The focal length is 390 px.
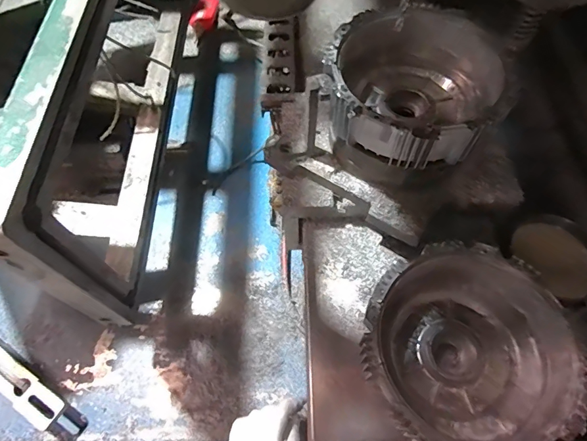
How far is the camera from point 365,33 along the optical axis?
1.467ft

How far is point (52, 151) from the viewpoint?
1.158 feet

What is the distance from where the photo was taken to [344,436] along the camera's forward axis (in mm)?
395

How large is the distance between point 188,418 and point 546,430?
0.440 metres

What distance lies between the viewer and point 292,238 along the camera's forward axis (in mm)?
567

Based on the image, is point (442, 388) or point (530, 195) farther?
point (530, 195)

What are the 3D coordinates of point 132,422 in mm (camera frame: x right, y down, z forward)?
(-229, 288, 540)

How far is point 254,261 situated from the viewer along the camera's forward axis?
664 mm

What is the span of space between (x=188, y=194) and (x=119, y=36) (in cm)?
48.6

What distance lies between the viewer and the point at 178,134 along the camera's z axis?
79.8cm

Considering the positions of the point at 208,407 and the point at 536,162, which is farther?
the point at 536,162

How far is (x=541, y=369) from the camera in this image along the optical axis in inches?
15.44

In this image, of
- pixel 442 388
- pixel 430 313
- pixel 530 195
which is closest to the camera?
pixel 442 388

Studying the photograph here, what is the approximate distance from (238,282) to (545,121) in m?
0.699

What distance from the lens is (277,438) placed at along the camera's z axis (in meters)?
0.449

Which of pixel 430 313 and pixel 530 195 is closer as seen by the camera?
pixel 430 313

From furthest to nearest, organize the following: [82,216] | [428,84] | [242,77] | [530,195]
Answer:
[242,77]
[530,195]
[82,216]
[428,84]

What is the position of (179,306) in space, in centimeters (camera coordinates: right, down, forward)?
(-18.6, 14.0, 62.4)

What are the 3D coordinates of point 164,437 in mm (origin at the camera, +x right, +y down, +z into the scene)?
(-180, 303, 530)

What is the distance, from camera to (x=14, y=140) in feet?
1.081

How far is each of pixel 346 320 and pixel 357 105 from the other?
239 mm

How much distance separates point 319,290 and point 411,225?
0.441 feet

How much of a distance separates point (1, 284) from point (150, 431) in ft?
1.174
